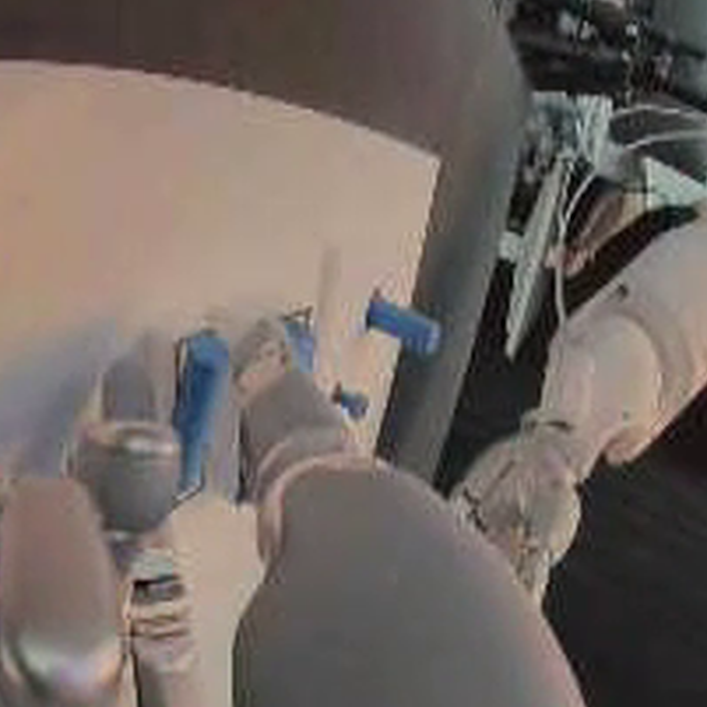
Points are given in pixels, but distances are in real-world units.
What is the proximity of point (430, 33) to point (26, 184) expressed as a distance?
285 millimetres

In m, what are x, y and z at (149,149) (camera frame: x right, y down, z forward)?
(-0.058, -0.052, 0.133)

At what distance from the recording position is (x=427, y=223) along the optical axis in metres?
0.40

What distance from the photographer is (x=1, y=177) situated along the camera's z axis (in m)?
0.09

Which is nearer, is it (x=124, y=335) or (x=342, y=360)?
(x=124, y=335)

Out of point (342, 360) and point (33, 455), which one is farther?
point (342, 360)

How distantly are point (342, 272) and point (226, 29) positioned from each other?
5.33 inches

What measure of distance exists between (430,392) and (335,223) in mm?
365

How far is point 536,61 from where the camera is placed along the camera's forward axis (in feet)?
2.19

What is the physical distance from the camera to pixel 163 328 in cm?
15.5

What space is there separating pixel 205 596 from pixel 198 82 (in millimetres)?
191

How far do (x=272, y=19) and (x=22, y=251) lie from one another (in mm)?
118

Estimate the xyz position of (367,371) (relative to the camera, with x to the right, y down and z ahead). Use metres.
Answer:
(0.010, 0.010, 0.340)

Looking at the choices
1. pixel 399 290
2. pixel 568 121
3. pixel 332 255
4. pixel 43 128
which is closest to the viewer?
pixel 43 128

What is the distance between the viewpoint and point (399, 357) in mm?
419

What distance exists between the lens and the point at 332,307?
26.4cm

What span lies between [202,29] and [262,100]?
0.04 metres

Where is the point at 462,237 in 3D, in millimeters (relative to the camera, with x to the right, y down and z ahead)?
(117, -101, 519)

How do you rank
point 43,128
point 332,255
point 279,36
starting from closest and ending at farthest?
point 43,128
point 279,36
point 332,255

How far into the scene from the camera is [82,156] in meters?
0.11

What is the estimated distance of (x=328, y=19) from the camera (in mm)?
203

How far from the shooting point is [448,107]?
1.233 ft

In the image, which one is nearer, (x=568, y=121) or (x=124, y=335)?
(x=124, y=335)
